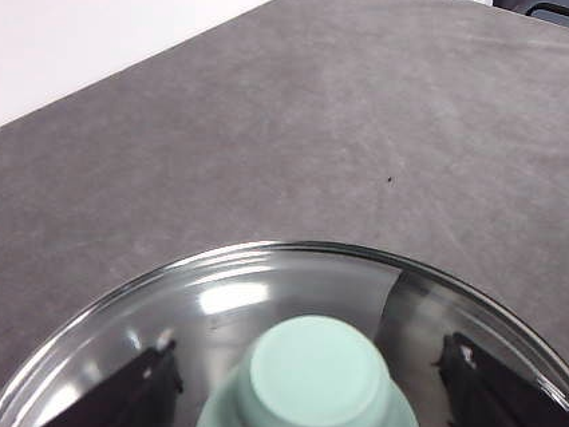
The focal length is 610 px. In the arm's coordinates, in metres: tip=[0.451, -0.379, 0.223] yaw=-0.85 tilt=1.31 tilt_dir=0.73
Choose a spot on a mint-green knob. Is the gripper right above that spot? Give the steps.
Mint-green knob: at (308, 418)
Spot straight below the gripper: (317, 355)
Error right in the image ≈ -0.003 m
Error up in the image ≈ -0.014 m
Image right, in the arm's axes = (cos(yaw), sin(yaw)) = (cos(-0.85), sin(-0.85)) = (0.660, -0.751)
Image up, in the arm's axes = (-sin(yaw), cos(yaw)) = (0.751, 0.660)
Move = error right × image right + error up × image up = -0.003 × (0.660, -0.751) + (-0.014) × (0.751, 0.660) = (-0.012, -0.007) m
Goal = tip + move = (0.451, -0.379) + (-0.012, -0.007) = (0.439, -0.386) m
Length of the move = √((-0.012)² + (-0.007)²) = 0.014 m
Lined up (within 0.02 m)? 0.014 < 0.02, so yes
